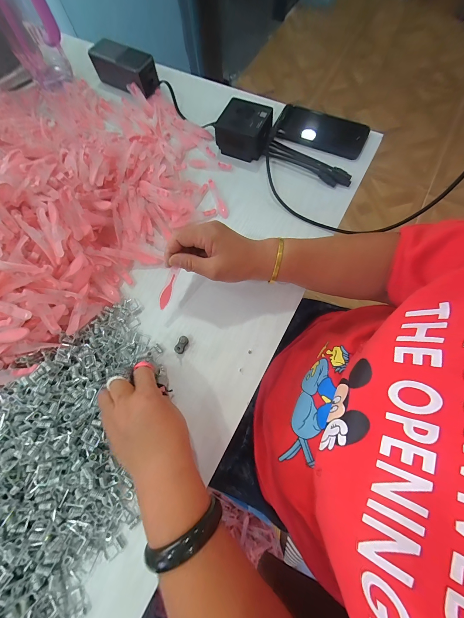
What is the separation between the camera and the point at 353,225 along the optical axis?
144.0 centimetres

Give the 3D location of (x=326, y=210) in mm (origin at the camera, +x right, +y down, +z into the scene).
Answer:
(175, -181, 452)

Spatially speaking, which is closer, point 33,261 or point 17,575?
point 17,575

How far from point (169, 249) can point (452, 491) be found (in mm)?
314

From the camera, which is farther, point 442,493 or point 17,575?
point 17,575

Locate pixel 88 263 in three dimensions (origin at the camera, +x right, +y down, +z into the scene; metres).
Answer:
(-0.192, -0.062, 0.327)

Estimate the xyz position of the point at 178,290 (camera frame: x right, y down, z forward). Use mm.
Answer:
(-77, -27, 353)

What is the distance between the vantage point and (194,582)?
0.185 metres

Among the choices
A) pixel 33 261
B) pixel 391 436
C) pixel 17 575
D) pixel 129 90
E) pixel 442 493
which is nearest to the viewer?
pixel 442 493

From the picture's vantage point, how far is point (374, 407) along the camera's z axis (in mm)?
216

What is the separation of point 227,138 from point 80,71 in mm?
438

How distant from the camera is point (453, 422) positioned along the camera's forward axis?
180 millimetres

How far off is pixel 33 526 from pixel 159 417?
176 mm

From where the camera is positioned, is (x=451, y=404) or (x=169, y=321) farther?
(x=169, y=321)

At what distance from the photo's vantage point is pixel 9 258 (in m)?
0.295

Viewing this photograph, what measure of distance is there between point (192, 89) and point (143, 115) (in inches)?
4.74

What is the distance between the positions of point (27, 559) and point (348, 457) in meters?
0.331

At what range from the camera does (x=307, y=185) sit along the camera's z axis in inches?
16.43

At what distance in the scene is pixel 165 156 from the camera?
0.418m

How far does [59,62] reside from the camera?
501mm

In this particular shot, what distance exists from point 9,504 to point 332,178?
0.591 metres

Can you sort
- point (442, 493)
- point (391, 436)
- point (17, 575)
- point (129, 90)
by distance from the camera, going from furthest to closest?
point (129, 90)
point (17, 575)
point (391, 436)
point (442, 493)

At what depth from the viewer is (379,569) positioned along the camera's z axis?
0.511ft
